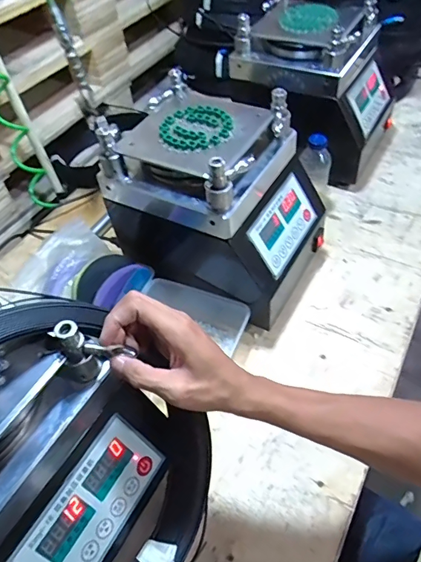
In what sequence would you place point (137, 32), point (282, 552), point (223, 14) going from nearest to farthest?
1. point (282, 552)
2. point (223, 14)
3. point (137, 32)

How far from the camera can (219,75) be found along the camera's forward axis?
1121 mm

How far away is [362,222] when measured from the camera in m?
0.856

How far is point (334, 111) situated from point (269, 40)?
0.570 ft

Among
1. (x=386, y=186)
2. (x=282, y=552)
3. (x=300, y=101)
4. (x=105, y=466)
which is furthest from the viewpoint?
(x=386, y=186)

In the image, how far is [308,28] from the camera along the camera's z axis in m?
0.784

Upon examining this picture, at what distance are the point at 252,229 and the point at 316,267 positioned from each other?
0.230m

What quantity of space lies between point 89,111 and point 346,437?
652mm

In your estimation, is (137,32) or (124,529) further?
(137,32)

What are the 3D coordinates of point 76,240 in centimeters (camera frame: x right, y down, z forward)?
(-21.3, -6.5, 69.7)

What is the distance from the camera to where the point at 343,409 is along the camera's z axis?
15.88 inches

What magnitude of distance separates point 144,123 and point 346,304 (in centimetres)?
43.2

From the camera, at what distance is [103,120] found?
1.118 metres

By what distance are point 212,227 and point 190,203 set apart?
41mm

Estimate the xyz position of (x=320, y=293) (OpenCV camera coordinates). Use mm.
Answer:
(187, 21, 745)

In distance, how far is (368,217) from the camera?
86.4 cm

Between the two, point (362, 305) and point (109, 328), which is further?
point (362, 305)

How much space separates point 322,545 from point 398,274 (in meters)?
0.457

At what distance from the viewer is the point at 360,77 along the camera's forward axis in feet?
2.719

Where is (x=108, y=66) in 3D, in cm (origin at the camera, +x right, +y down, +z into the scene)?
(-25.1, -52.8, 107.7)

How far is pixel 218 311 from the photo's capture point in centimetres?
70.4

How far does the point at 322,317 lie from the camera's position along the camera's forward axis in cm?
72.0
